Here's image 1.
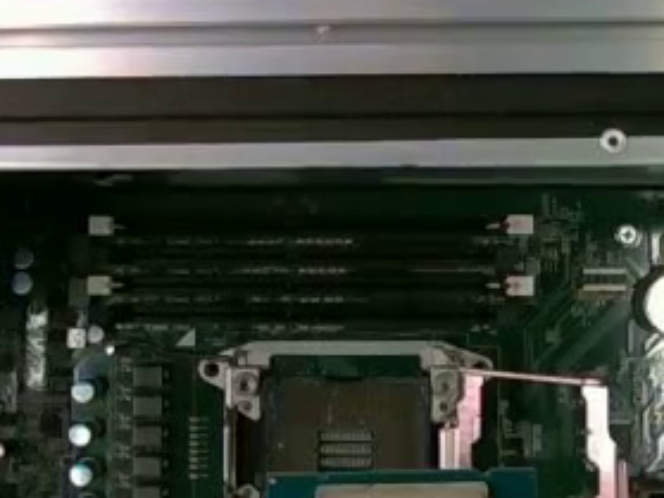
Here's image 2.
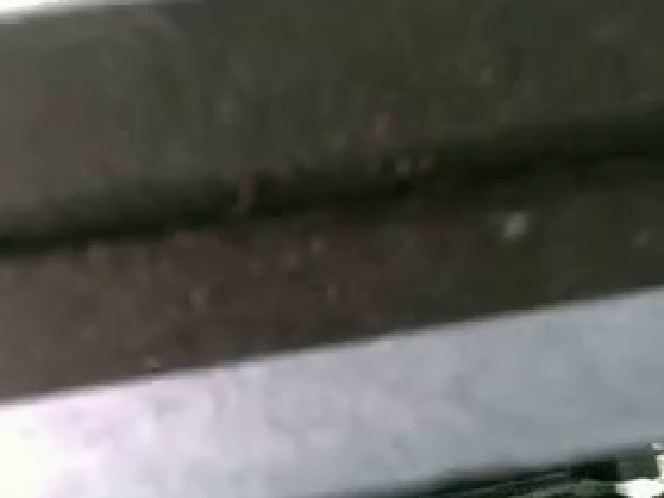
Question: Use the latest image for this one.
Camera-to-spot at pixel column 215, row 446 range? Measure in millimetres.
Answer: 32 mm.

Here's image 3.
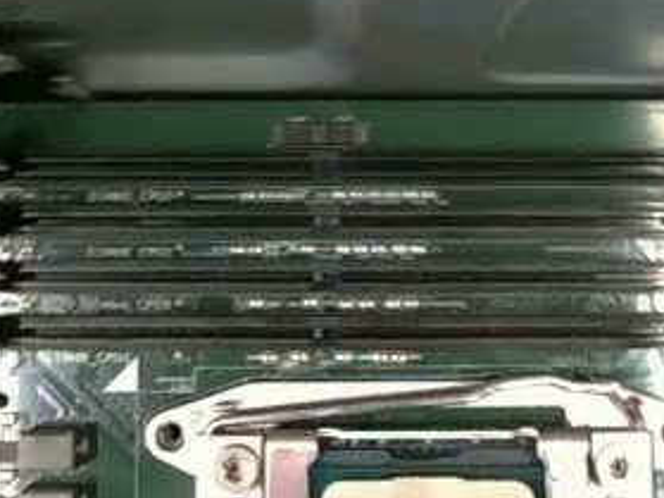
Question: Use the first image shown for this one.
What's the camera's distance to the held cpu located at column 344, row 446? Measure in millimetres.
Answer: 332 mm.

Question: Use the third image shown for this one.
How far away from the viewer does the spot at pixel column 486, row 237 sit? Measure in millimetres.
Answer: 177 mm.

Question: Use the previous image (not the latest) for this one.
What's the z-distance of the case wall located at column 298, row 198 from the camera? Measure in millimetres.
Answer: 32 mm.

